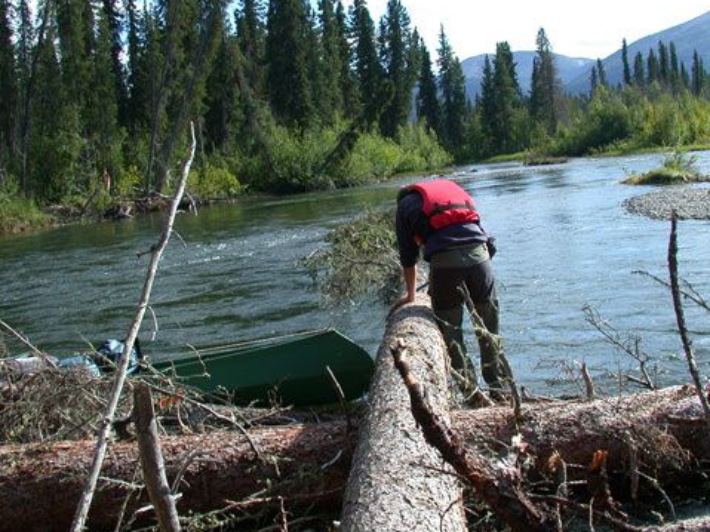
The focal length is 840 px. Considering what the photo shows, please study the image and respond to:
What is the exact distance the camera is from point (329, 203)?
1302 inches

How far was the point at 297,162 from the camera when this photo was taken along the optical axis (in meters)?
49.7

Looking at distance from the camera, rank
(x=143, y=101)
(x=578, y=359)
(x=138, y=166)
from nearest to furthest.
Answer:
(x=578, y=359) → (x=138, y=166) → (x=143, y=101)

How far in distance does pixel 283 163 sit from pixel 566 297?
3988 cm

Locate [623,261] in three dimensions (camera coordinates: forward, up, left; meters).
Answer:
(12.73, 0.07, -4.08)

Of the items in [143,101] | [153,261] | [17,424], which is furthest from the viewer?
[143,101]

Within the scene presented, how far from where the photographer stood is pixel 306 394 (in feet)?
21.7

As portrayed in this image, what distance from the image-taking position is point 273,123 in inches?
2185

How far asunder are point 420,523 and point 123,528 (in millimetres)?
2279

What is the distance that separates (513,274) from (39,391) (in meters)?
8.58

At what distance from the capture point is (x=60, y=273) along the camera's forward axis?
17.6m

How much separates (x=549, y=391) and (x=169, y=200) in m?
4.97

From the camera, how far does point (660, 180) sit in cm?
2582

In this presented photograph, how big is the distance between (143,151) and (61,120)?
489cm

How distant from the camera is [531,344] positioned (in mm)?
8746

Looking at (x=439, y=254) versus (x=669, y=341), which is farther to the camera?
(x=669, y=341)

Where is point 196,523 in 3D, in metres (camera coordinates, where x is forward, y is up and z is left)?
(4.42, -1.34, 0.83)

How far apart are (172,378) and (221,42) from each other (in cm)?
5748

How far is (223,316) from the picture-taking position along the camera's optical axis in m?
12.1

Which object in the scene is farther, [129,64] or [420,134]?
[420,134]

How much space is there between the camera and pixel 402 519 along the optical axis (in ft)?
9.65

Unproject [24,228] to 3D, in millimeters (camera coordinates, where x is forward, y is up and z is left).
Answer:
(30837, 1363, 12125)

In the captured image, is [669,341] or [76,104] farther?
[76,104]
